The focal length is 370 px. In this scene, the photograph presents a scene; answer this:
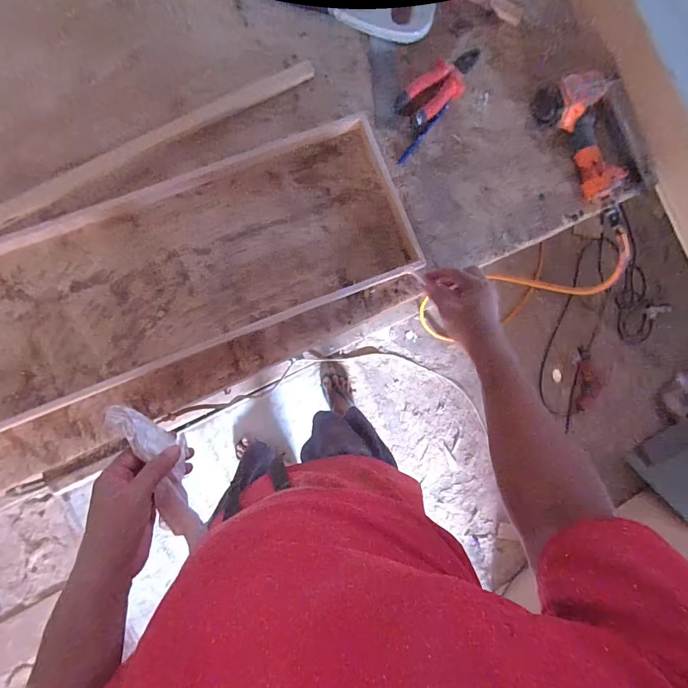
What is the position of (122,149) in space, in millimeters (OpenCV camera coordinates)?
(-308, -269, 517)

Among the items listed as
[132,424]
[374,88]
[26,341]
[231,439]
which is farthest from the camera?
[231,439]

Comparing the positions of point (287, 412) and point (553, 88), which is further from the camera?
point (287, 412)

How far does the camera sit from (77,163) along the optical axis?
20.11 inches

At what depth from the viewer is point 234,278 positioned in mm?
542

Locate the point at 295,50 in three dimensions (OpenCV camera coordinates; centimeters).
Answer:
(-7.4, -44.3, 56.3)

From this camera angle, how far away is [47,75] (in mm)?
502

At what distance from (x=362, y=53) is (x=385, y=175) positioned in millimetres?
200

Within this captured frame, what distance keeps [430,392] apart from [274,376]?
59.1 cm

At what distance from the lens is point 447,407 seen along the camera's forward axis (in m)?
1.40

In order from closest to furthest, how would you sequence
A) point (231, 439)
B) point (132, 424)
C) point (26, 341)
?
point (132, 424), point (26, 341), point (231, 439)

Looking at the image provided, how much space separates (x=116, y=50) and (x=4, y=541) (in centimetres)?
140.6

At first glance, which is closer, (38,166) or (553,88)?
(38,166)

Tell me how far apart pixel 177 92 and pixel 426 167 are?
383 mm

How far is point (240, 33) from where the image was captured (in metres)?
0.55

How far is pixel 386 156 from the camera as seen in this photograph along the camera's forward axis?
0.58 m

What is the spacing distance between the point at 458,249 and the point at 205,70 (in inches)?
18.01

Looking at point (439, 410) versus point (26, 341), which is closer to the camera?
point (26, 341)

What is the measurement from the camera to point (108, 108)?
1.686 ft

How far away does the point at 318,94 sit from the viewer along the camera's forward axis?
57.1 cm

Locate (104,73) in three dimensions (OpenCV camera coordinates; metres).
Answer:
(-0.331, -0.373, 0.517)

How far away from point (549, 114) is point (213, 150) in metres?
0.53

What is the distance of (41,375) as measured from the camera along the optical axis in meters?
0.50
